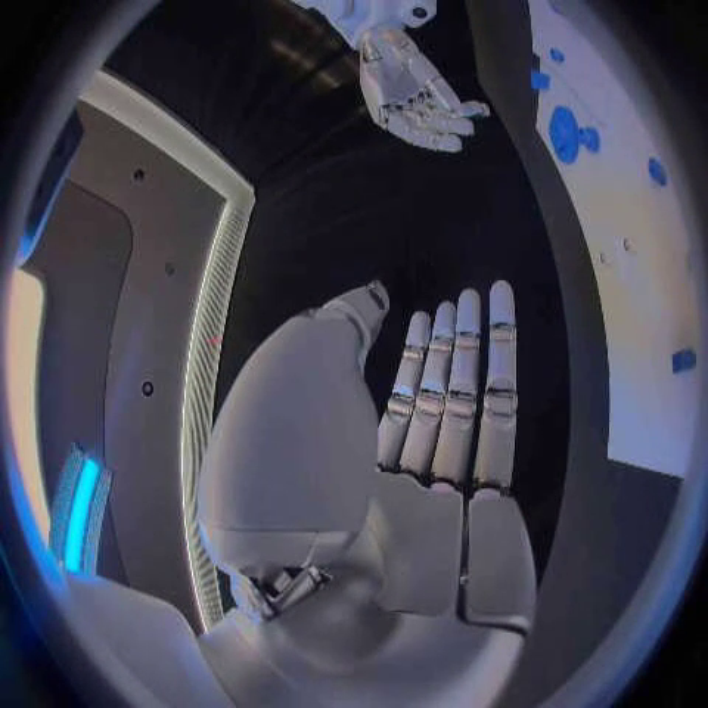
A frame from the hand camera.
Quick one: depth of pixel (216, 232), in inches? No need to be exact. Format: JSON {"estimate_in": 43}
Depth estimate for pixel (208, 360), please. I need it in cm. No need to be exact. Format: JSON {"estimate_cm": 98}
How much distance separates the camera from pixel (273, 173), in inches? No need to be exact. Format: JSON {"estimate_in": 47}
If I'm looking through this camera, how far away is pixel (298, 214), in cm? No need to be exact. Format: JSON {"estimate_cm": 91}
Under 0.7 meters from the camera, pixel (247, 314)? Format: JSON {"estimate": false}
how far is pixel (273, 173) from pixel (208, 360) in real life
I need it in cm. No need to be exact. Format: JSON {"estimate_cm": 116}
